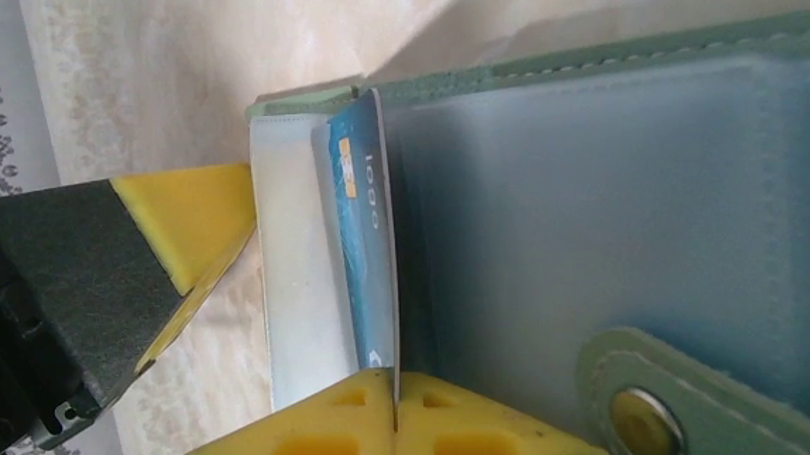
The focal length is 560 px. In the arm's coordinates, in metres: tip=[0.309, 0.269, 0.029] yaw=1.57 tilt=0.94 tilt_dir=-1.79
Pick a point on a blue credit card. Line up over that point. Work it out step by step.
Blue credit card: pixel (364, 247)
Spot straight below the gripper: (466, 367)
Gap right in the image ~ -0.022 m
Gap up in the image ~ 0.018 m
Image right, in the arm's axes = (cos(yaw), sin(yaw)) = (cos(1.57), sin(1.57)) = (0.001, 1.000)
Image up, in the arm's axes = (-sin(yaw), cos(yaw)) = (-1.000, 0.001)
Move = gap right * image right + gap up * image up = -0.022 * (0.001, 1.000) + 0.018 * (-1.000, 0.001) = (-0.018, -0.022) m
Goal = tip + move = (0.309, 0.269) + (-0.018, -0.022) = (0.291, 0.247) m
Length of the move = sqrt((-0.018)**2 + (-0.022)**2) = 0.028 m
Lined up already (within 0.02 m)? 0.028 >= 0.02, so no
